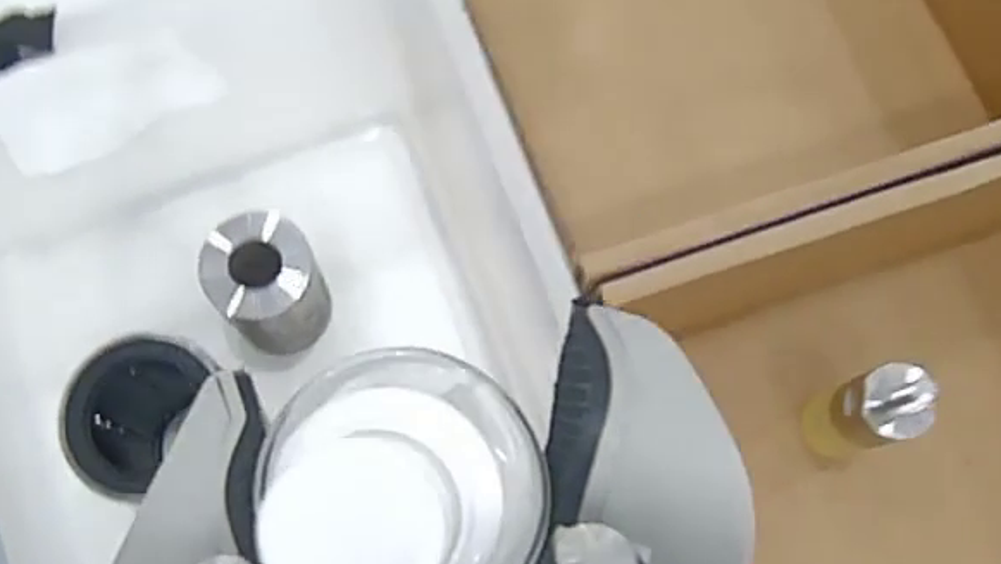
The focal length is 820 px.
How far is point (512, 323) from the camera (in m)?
0.290
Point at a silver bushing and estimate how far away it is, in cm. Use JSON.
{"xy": [262, 283], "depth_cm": 27.2}
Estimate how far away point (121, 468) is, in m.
0.242
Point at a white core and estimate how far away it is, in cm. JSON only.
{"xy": [391, 518], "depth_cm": 9.6}
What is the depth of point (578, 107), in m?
0.330
